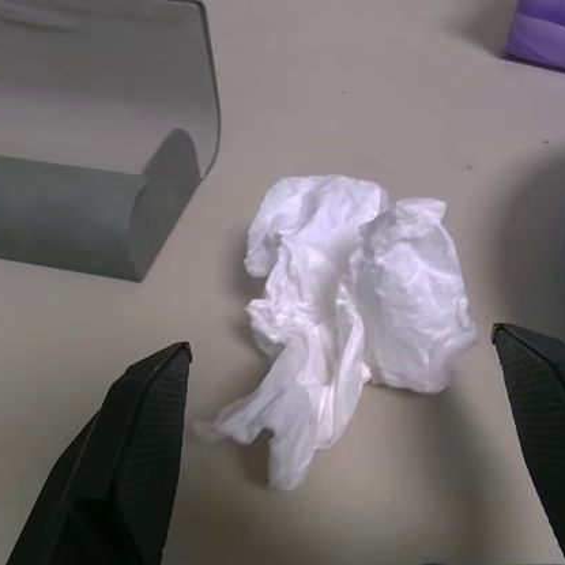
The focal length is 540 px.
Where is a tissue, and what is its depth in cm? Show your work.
Pixel: (365, 302)
Edges: (250, 316), (452, 367)
Size in pixels = sqrt((452 - 250)**2 + (367 - 316)**2) = 208 px
Physical size ~ 5.5 cm
Distance = focal length * physical size / size in pixels = 540 * 5.5 / 208 = 14.3 cm
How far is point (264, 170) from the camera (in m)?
0.213
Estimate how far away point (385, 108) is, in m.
0.247
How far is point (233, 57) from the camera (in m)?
0.271
